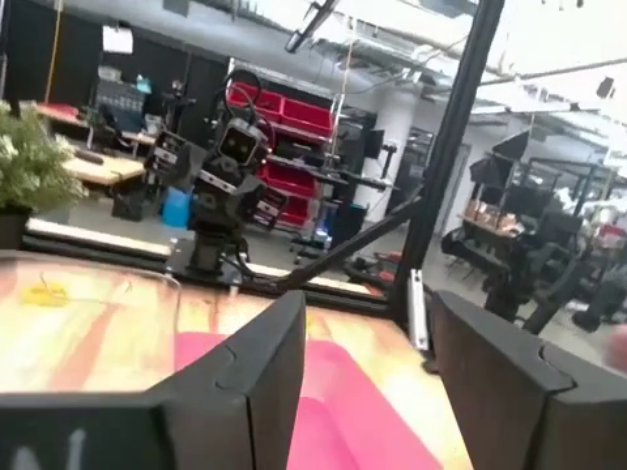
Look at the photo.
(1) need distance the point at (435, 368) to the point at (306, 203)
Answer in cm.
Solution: 322.5 cm
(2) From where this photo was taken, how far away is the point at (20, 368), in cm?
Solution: 40.8 cm
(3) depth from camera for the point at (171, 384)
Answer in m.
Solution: 0.062 m
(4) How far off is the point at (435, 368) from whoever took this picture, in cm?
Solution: 62.6 cm
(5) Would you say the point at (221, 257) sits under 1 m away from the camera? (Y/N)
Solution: Y
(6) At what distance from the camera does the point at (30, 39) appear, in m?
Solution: 3.296 m
